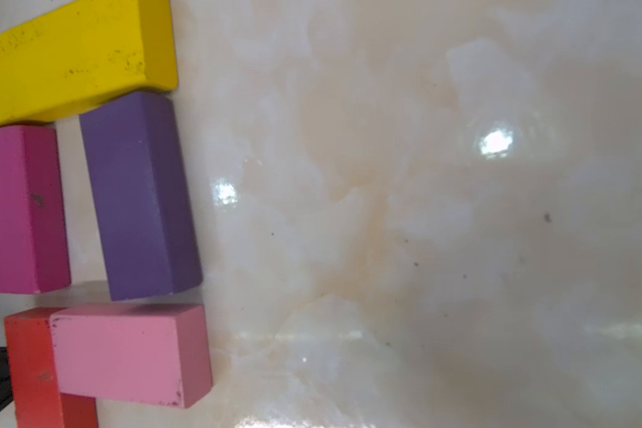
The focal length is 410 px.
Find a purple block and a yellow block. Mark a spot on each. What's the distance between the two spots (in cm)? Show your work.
Purple block: at (139, 195), depth ≈ 13.3 cm
Yellow block: at (68, 53), depth ≈ 14.1 cm
Offset in the image plane ≈ 5.4 cm
Depth offset = 14.1 - 13.3 = 0.8 cm
Straight-line distance = √(offset in the image plane² + depth offset²) = √(5.4² + 0.8²) = 5.5 cm
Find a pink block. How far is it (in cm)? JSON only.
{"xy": [130, 352], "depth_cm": 14.2}
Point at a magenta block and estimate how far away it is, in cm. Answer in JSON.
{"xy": [21, 210], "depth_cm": 15.7}
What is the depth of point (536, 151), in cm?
10.3
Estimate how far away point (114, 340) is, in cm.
14.4
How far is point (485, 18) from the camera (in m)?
0.105
